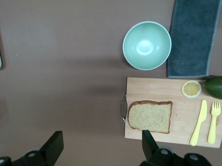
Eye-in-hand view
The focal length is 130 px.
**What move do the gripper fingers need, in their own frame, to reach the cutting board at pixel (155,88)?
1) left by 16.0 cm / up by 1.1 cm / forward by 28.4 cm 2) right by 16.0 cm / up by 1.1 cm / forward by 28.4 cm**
2

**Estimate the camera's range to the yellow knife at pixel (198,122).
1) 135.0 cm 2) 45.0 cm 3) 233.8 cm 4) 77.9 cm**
2

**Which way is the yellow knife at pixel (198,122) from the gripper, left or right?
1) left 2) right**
2

